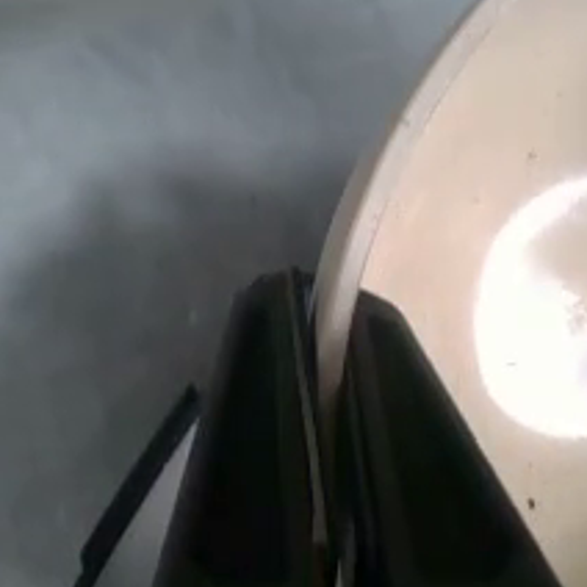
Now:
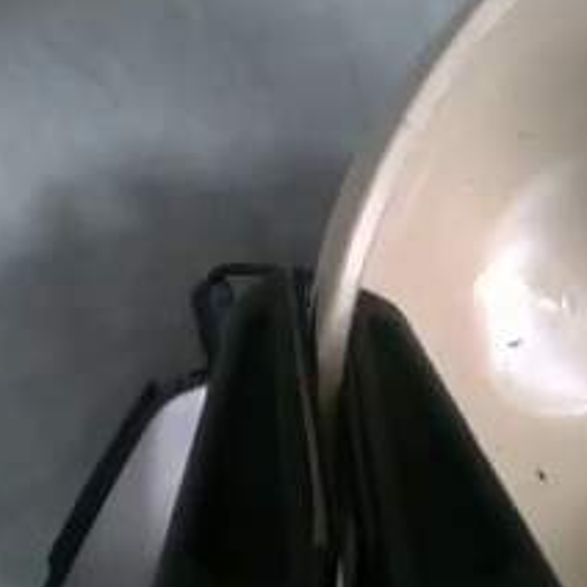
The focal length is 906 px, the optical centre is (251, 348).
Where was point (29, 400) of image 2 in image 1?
[60, 395]
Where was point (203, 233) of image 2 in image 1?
[241, 237]
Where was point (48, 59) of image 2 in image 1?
[95, 58]
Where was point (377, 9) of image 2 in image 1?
[425, 21]
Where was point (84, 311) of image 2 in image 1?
[119, 309]
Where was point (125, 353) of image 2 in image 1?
[158, 352]
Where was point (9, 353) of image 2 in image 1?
[43, 347]
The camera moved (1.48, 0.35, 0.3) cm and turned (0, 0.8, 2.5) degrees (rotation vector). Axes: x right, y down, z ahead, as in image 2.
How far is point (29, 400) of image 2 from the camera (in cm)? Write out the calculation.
In image 1: (60, 395)
Lens distortion: small
Without the rotation = (60, 395) rotated by (0, -0.8, -2.5) degrees = (49, 404)
Parallax in x = 49 − 29 = 20 px
Pixels from centre = 49 − 251 = -202 px
Depth = (focal length × move right − pixels from centre × move ahead) / parallax = (906 × 1.48 − (-202) × 0.3) / 20 = (1340.88 − (-60.6)) / 20 = 1401.48 / 20 = 70.1 cm
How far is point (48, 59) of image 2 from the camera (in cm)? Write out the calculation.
In image 1: (95, 58)
Lens distortion: small
Without the rotation = (95, 58) rotated by (0, -0.8, -2.5) degrees = (69, 65)
Parallax in x = 69 − 48 = 21 px
Pixels from centre = 69 − 251 = -182 px
Depth = (focal length × move right − pixels from centre × move ahead) / parallax = (906 × 1.48 − (-182) × 0.3) / 21 = (1340.88 − (-54.6)) / 21 = 1395.48 / 21 = 66.5 cm
